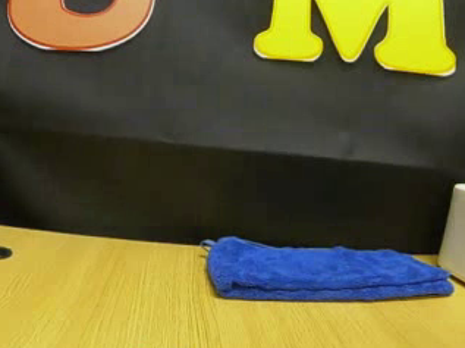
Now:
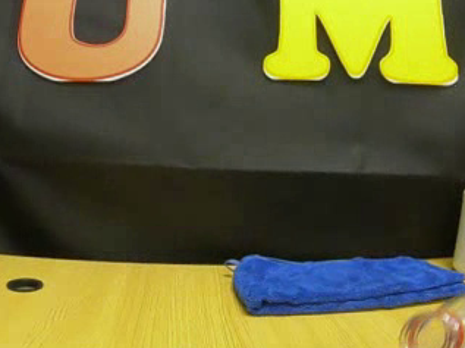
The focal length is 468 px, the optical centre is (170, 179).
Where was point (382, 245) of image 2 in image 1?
[364, 236]
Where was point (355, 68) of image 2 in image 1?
[349, 51]
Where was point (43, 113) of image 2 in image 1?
[27, 81]
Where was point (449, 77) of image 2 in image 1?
[446, 67]
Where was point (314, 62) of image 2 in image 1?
[306, 43]
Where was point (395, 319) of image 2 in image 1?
[371, 312]
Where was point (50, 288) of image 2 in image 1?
[19, 257]
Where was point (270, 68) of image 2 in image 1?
[261, 46]
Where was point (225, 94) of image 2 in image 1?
[212, 71]
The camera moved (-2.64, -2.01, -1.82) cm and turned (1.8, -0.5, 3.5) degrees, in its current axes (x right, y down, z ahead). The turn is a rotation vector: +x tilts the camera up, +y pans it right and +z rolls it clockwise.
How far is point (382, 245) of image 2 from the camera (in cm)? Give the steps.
In image 1: (364, 236)
Lens distortion: too large to triangulate
Depth: about 75.2 cm
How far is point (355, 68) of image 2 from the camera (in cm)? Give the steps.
In image 1: (349, 51)
Lens distortion: too large to triangulate
Depth: about 72.3 cm
